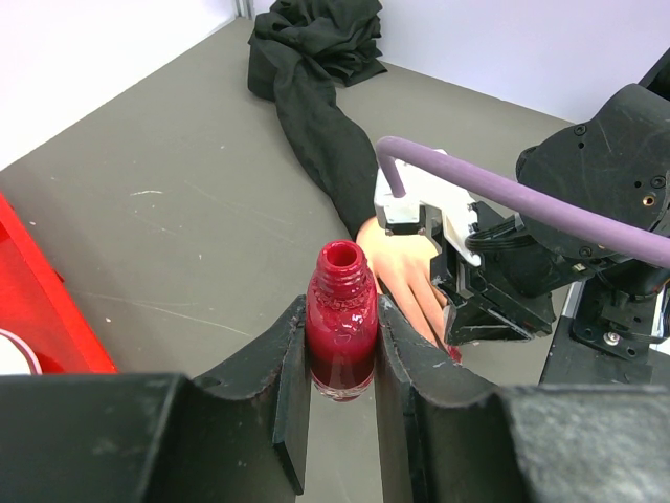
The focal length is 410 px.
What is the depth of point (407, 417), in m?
0.064
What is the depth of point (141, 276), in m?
0.451
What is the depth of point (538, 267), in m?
0.237
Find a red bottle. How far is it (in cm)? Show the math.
Position in the image: (342, 322)
Edges: (306, 321), (377, 321)
Size in the image = 377 - 306 = 71 px
True size ≈ 1.9 cm
Depth = focal length · true size / size in the image = 410 · 1.9 / 71 = 11.0 cm
